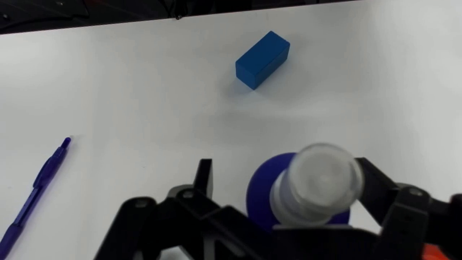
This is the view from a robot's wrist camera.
Roughly how long would you say the blue block is (millimeters)?
Answer:
67 millimeters.
Width of the blue block please. Report lengths in millimeters.
Answer:
37 millimeters.
Depth of the blue block from the viewer (millimeters)?
Answer:
296 millimeters.
